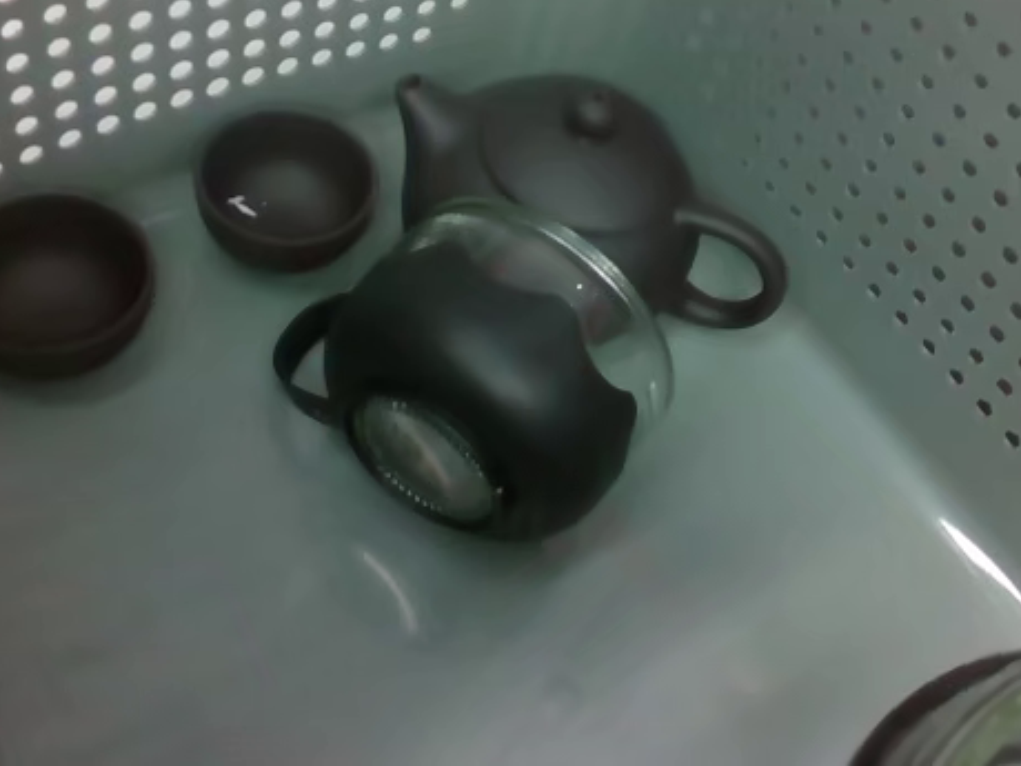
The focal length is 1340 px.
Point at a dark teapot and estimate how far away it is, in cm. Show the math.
Location: (571, 149)
Endpoints: (405, 120), (773, 245)
Span in the image = √((773 − 405)² + (245 − 120)²) = 389 px
Physical span ≈ 10.2 cm
Distance from the camera = focal length × physical span / span in the image = 1340 × 10.2 / 389 = 35.1 cm
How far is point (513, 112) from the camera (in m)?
0.345
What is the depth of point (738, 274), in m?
0.384
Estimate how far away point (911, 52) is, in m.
0.317
